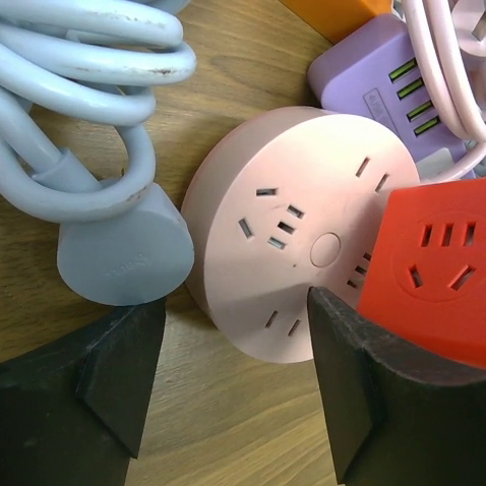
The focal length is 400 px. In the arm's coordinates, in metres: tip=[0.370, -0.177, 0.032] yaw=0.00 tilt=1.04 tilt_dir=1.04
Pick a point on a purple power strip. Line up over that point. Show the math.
Purple power strip: pixel (351, 76)
Where the gripper would land: (235, 293)
Gap right in the image ≈ 0.052 m
Gap up in the image ≈ 0.088 m
Image right, in the arm's axes = (cos(yaw), sin(yaw)) = (cos(0.00), sin(0.00)) = (1.000, 0.000)
Image up, in the arm's axes = (-sin(yaw), cos(yaw)) = (0.000, 1.000)
Move = gap right × image right + gap up × image up = 0.052 × (1.000, 0.000) + 0.088 × (0.000, 1.000) = (0.052, 0.088) m
Target = tip + move = (0.370, -0.177) + (0.052, 0.088) = (0.422, -0.089) m
Distance to move = √(0.052² + 0.088²) = 0.102 m
Lined up before moving (within 0.02 m)? 0.102 ≥ 0.02, so no
